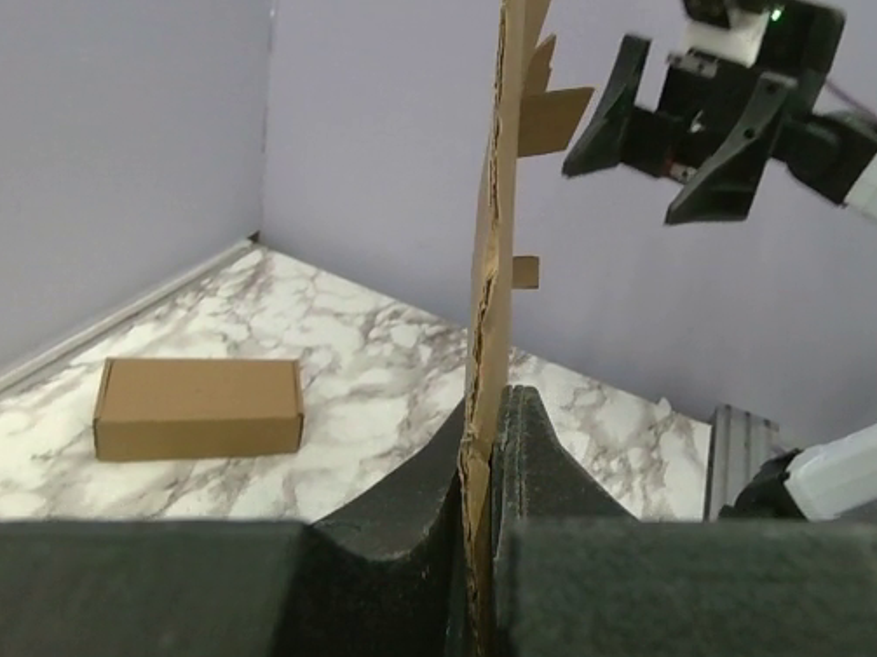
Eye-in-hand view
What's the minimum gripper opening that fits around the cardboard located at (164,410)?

Around 10.2 centimetres, I'd say.

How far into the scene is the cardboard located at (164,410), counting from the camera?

Depth: 64.0 centimetres.

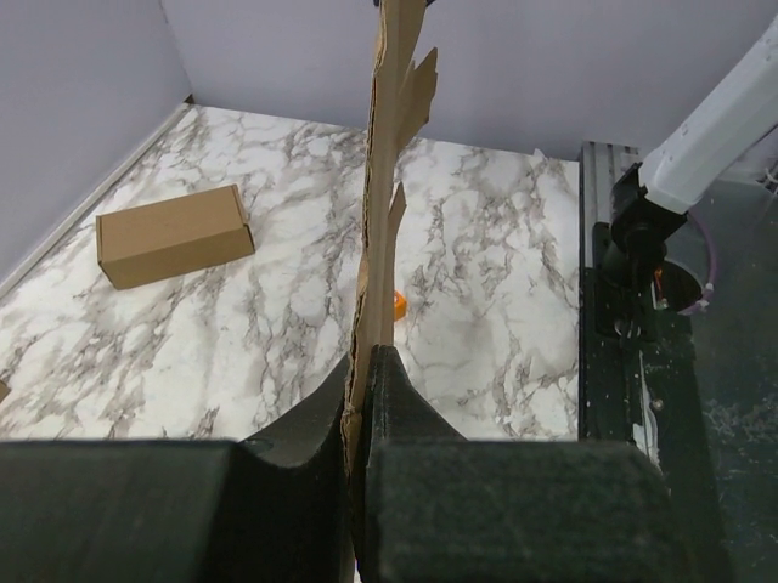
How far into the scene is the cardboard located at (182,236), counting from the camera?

Depth: 59.9 centimetres.

